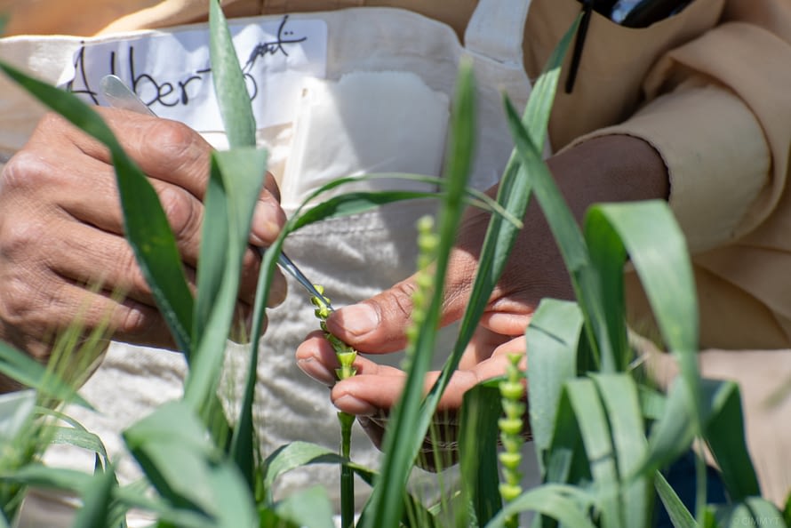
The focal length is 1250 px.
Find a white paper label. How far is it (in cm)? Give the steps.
Position in the image: (190, 68)
Edge pixels: (69, 76), (325, 63)
Apparent size = √((325 - 69)² + (76 - 63)²) = 256 px
True size ≈ 14.0 cm
Depth = focal length · true size / apparent size = 1250 · 14.0 / 256 = 68.4 cm
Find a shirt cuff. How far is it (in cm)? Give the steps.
Position in the image: (703, 157)
Edge pixels: (673, 92), (740, 234)
Apparent size = √((740 - 673)² + (234 - 92)²) = 157 px
True size ≈ 8.9 cm
Depth = focal length · true size / apparent size = 1250 · 8.9 / 157 = 70.9 cm
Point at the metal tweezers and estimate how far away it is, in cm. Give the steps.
Position in the image: (138, 106)
Edge pixels: (104, 77), (333, 310)
Apparent size = √((333 - 104)² + (310 - 77)²) = 327 px
True size ≈ 13.4 cm
Depth = focal length · true size / apparent size = 1250 · 13.4 / 327 = 51.2 cm
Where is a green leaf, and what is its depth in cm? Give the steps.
Position in the image: (512, 205)
Edge pixels: (429, 408), (573, 27)
Apparent size = √((573 - 429)² + (408 - 27)²) = 407 px
True size ≈ 12.1 cm
Depth = focal length · true size / apparent size = 1250 · 12.1 / 407 = 37.2 cm
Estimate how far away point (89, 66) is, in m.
0.663
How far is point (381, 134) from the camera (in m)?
0.692
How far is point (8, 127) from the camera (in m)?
0.684
